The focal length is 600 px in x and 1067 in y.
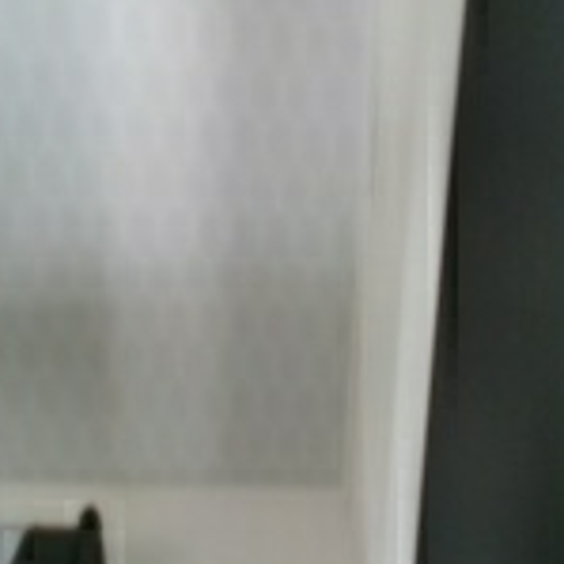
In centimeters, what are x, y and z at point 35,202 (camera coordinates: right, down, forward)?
(-4.9, -0.9, 12.1)

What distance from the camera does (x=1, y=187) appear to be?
12.0cm

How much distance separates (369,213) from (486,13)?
0.103 ft

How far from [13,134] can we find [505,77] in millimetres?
96

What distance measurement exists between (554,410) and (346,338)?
50mm

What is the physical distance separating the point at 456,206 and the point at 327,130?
0.095 feet

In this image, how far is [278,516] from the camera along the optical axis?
134 mm

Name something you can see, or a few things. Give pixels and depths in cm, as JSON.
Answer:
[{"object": "tray", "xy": [149, 213], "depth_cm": 12.2}]

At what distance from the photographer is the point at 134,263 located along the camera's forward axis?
12.5 centimetres

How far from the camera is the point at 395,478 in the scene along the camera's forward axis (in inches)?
3.59

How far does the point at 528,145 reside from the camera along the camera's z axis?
0.120m

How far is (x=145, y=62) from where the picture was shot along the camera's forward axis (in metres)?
0.115

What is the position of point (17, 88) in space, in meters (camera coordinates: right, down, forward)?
(-0.050, -0.021, 0.116)

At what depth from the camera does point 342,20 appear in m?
0.113

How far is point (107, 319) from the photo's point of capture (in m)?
0.128

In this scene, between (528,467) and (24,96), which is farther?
(528,467)

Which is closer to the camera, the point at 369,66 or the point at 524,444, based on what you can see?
the point at 369,66
